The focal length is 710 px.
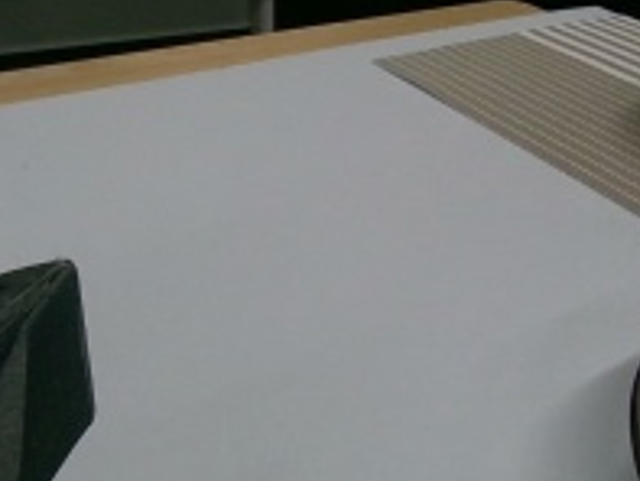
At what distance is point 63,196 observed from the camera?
13.26 inches

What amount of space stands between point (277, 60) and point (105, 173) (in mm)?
184

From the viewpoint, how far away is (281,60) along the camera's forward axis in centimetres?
49.6

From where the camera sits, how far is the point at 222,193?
347 mm

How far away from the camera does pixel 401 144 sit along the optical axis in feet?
1.316

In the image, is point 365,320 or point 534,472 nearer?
point 534,472

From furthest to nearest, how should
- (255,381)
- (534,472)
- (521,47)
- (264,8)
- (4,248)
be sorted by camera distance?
(264,8)
(521,47)
(4,248)
(255,381)
(534,472)

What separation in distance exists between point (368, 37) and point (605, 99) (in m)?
0.203

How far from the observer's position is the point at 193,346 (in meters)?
0.258

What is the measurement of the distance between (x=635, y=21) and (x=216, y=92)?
40.5 cm

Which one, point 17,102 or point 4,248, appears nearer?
point 4,248

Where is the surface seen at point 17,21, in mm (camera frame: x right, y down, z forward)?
(-639, -466, 1546)

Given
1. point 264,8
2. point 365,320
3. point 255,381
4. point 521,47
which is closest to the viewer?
point 255,381

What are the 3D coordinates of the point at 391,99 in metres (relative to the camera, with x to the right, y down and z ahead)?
(0.046, -0.090, 0.451)

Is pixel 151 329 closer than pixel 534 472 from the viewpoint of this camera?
No

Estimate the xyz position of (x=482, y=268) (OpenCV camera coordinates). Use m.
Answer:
(0.072, 0.012, 0.308)

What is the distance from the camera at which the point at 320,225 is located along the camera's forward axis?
1.077ft

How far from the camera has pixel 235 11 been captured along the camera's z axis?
1.783m

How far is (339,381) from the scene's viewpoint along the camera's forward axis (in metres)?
0.247

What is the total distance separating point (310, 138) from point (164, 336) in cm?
17.6

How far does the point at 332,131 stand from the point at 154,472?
244 millimetres

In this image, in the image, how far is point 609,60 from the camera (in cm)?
53.1

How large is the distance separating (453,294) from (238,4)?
162.4cm
